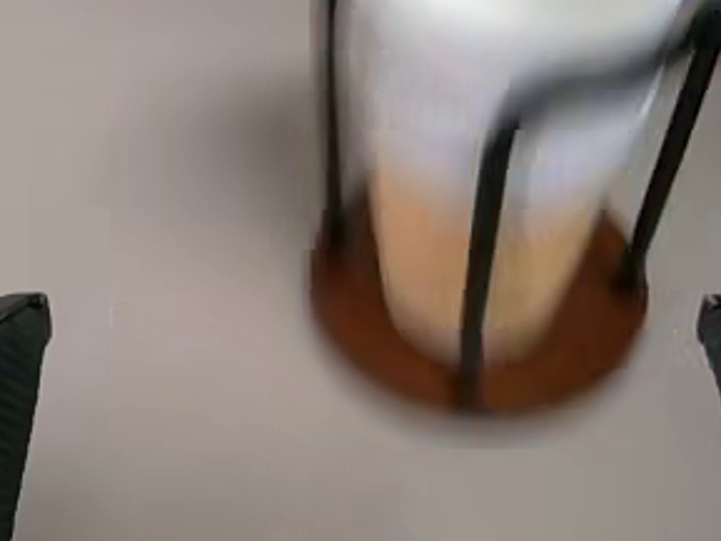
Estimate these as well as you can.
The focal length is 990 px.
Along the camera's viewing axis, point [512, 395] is 11.4 inches out.
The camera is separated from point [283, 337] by 12.0 inches.
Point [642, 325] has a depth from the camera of 12.1 inches.
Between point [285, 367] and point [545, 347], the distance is 3.0 inches.
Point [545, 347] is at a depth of 11.8 inches.
